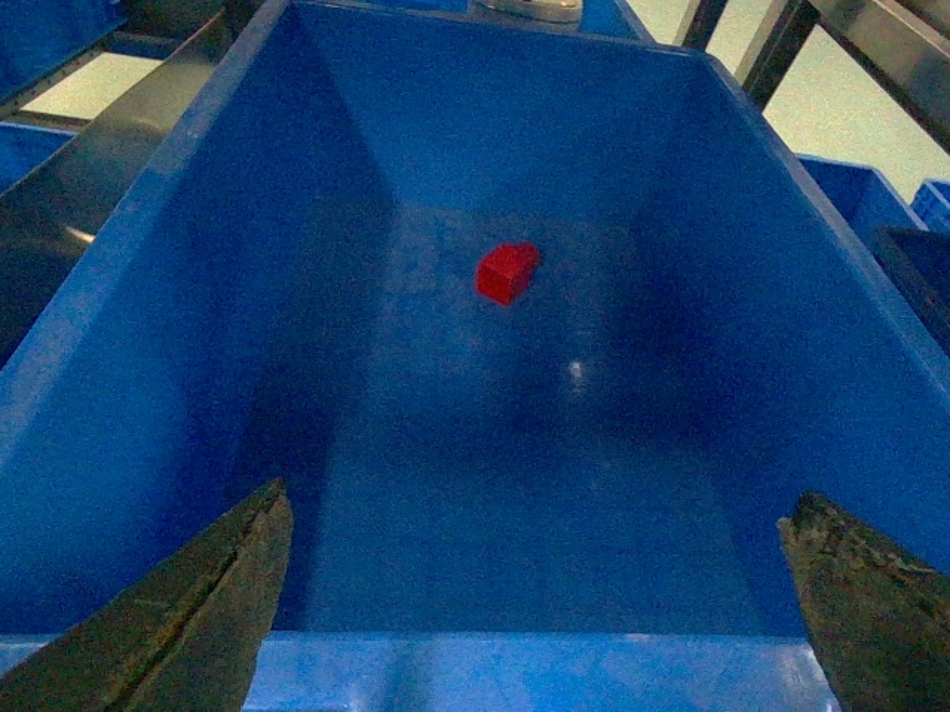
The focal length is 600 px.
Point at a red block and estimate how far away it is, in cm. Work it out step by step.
Position in the image: (509, 275)
Endpoints: (491, 301), (518, 242)
Size in the image = sqrt((518 - 491)**2 + (301 - 242)**2) = 65 px
Actual size ~ 5.6 cm
Depth = focal length * actual size / size in the image = 600 * 5.6 / 65 = 51.7 cm
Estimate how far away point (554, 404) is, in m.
0.436
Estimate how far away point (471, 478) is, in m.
0.385
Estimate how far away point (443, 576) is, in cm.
33.9
